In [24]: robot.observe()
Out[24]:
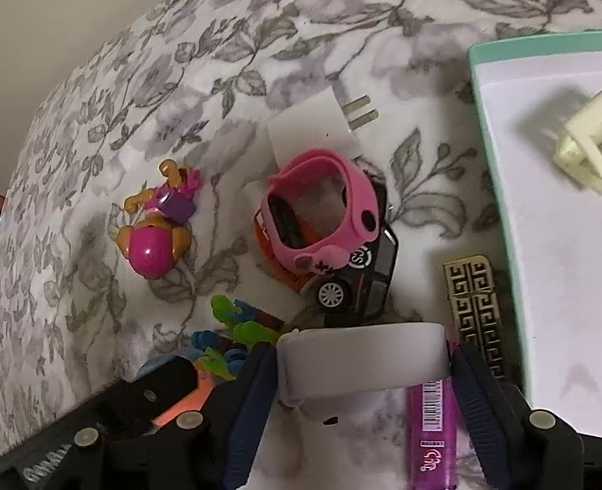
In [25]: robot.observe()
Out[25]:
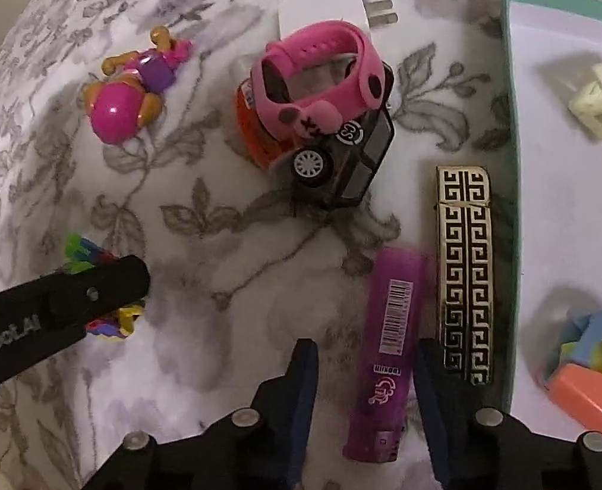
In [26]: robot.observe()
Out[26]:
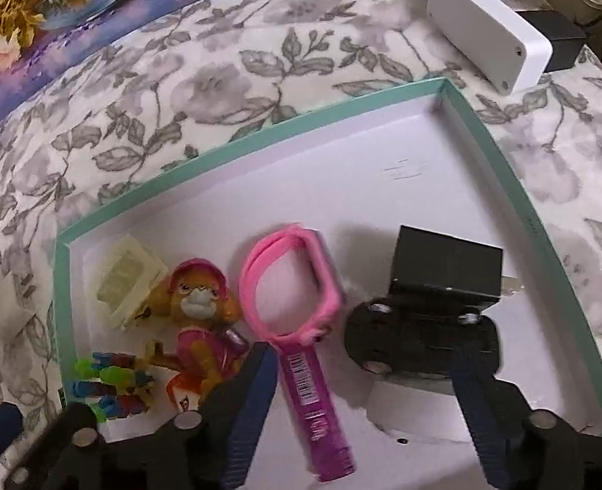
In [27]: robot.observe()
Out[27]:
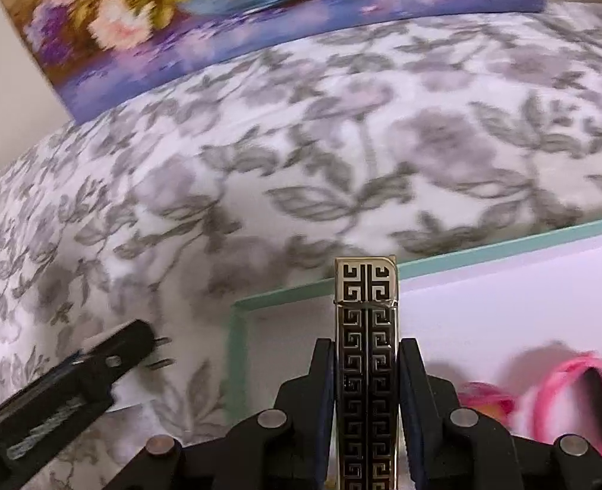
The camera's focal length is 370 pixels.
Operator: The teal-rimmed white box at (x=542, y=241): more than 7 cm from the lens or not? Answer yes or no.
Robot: yes
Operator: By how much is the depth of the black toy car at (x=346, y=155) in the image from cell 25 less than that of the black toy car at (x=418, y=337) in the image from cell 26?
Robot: 2.9 cm
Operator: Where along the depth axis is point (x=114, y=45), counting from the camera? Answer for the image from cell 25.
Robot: about 24.4 cm
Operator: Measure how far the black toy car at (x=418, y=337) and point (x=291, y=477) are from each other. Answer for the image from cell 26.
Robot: about 10.3 cm
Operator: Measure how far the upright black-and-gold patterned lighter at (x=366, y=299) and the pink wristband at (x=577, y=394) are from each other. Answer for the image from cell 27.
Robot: about 12.9 cm
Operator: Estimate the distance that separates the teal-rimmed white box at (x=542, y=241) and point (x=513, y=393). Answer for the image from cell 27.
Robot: about 7.7 cm
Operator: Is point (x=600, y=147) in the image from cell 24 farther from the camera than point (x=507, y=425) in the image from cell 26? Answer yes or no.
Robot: yes
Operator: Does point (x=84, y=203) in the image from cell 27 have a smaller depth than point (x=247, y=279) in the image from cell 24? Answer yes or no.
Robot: no
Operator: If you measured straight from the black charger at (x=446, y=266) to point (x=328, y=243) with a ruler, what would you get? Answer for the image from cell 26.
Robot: about 7.5 cm
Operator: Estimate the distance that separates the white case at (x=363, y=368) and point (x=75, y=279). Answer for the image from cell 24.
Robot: about 31.4 cm
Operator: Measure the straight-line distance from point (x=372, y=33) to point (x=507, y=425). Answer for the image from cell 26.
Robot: about 29.2 cm
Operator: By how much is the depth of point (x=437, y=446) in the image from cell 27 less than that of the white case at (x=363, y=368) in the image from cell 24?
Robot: 3.8 cm
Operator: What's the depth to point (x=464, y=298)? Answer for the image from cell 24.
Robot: about 13.4 cm
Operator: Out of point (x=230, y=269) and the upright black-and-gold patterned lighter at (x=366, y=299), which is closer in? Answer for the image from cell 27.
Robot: the upright black-and-gold patterned lighter at (x=366, y=299)
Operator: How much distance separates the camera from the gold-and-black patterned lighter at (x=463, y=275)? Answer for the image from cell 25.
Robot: about 11.4 cm
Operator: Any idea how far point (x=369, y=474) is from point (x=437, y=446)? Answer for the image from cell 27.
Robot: about 4.8 cm
